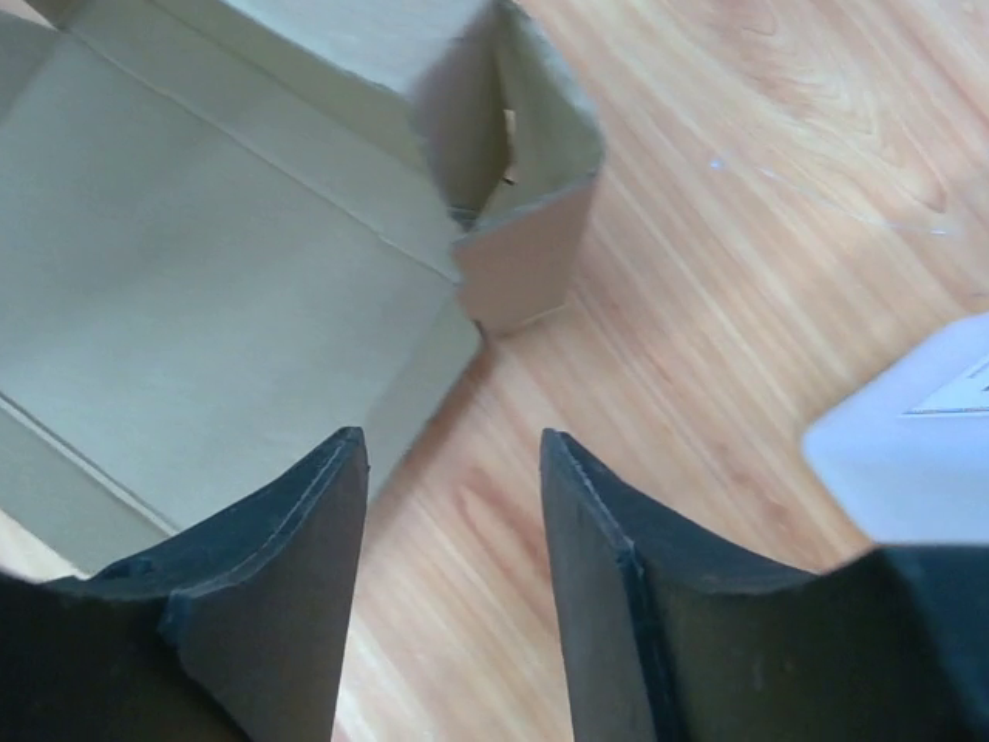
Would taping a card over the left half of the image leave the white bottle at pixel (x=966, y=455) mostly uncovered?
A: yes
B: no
A
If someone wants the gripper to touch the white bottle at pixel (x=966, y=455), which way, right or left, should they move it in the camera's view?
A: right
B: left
A
